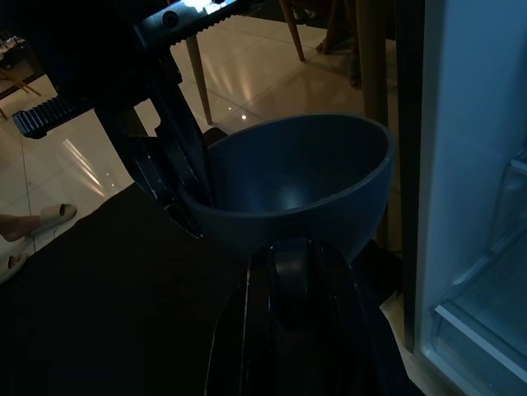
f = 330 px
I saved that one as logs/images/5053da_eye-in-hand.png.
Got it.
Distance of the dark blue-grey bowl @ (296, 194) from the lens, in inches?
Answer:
Approximately 6.9in
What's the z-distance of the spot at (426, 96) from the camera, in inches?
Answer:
Approximately 9.4in
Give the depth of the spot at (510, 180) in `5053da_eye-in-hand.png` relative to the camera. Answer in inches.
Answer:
Approximately 14.2in
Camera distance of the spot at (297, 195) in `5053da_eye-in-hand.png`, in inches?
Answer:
Approximately 6.9in
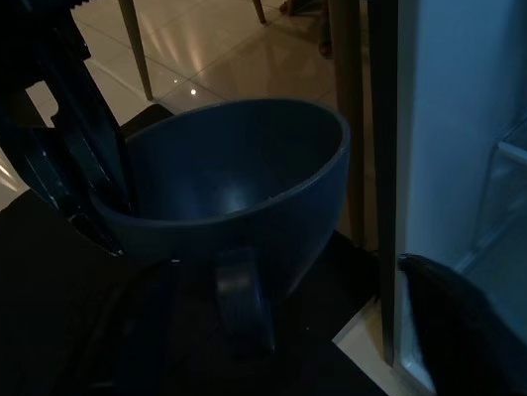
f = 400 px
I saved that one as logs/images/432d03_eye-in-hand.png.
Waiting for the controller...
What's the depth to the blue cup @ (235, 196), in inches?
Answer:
Approximately 7.6in
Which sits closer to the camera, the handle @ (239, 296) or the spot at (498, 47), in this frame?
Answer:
The handle @ (239, 296)
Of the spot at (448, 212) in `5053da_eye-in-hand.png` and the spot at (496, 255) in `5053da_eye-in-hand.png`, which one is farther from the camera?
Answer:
The spot at (496, 255) in `5053da_eye-in-hand.png`
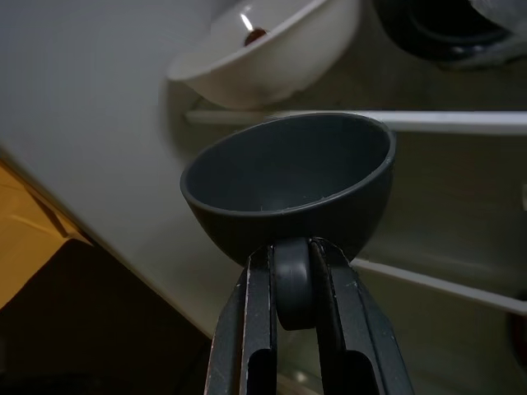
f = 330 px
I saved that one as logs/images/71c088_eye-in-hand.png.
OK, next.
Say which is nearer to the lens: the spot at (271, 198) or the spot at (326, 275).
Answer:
The spot at (326, 275)
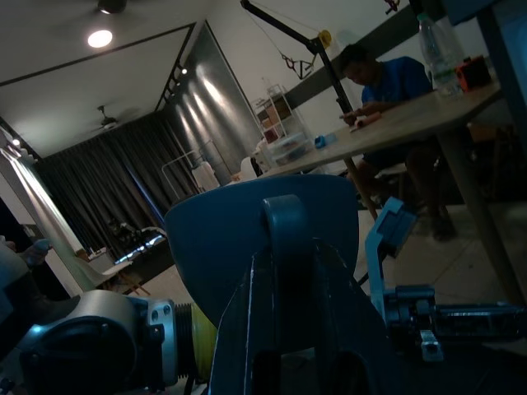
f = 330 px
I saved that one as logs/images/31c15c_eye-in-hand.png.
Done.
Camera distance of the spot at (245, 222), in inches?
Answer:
Approximately 4.3in
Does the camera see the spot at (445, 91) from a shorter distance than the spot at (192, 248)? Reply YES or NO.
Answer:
NO
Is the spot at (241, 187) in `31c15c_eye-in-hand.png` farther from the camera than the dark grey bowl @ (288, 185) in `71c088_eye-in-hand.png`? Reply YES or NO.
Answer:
NO
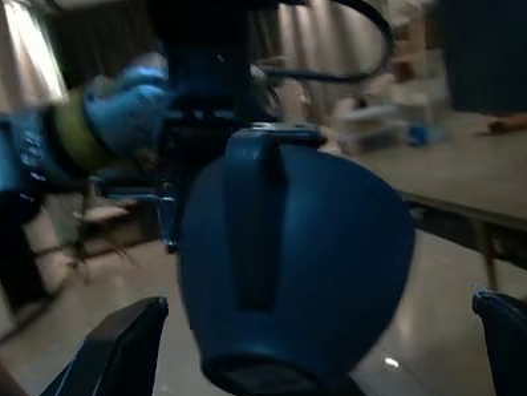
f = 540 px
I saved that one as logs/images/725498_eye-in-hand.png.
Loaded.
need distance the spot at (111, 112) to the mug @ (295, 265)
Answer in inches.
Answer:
Approximately 9.4in
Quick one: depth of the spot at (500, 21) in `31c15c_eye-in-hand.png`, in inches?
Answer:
Approximately 17.0in
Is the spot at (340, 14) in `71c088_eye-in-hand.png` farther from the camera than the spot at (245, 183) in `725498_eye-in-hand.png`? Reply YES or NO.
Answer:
YES
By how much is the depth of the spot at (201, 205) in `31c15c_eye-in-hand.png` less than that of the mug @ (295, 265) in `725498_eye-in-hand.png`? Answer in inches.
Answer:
1.0in
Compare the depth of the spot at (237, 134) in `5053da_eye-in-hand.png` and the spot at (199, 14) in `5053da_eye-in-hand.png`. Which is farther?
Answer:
The spot at (237, 134) in `5053da_eye-in-hand.png`
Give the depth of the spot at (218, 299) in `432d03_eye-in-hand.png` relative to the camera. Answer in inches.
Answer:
Approximately 3.8in
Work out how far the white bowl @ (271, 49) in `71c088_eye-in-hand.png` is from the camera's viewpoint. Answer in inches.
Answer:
Approximately 7.7in
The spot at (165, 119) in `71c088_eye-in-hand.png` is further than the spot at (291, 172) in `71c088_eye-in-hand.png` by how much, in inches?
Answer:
Approximately 3.6in
